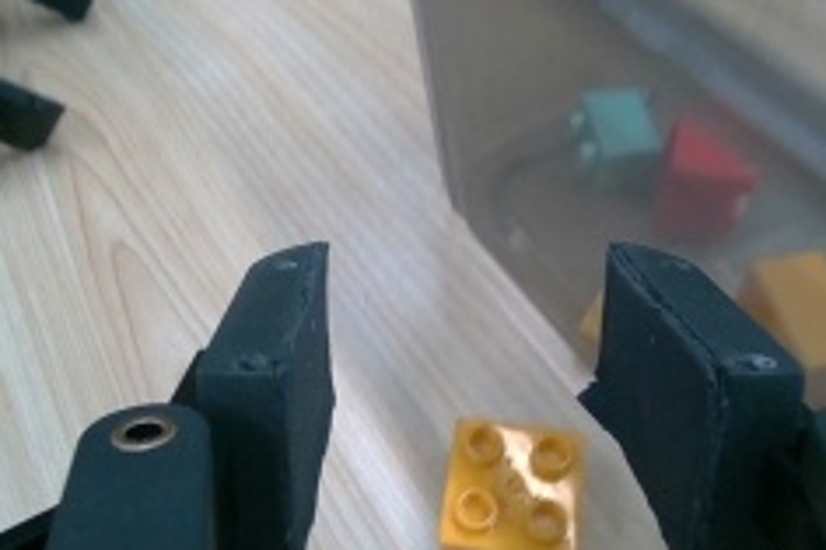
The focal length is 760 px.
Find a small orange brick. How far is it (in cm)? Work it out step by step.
Position in the image: (512, 502)
Opposite edges: (444, 489), (579, 509)
Span in the image = sqrt((579 - 444)**2 + (509 - 489)**2) = 136 px
Actual span ~ 3.1 cm
Depth = focal length * actual span / span in the image = 760 * 3.1 / 136 = 17.3 cm
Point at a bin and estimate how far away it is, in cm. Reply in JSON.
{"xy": [645, 50], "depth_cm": 10.4}
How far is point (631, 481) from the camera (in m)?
0.196
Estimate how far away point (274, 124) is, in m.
0.286
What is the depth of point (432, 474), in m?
0.200
